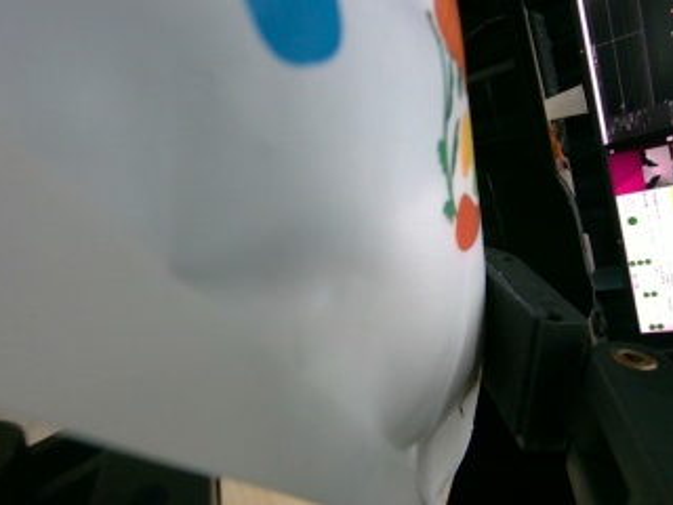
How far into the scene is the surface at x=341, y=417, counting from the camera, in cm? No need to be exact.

Around 6 cm.

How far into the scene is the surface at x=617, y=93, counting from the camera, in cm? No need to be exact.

Around 185 cm.

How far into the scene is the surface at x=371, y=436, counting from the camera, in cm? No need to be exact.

Around 7 cm.

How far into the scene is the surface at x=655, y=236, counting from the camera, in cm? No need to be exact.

Around 189 cm.

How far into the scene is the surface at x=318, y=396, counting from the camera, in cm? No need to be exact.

Around 6 cm.

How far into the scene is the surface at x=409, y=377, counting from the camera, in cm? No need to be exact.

Around 7 cm.

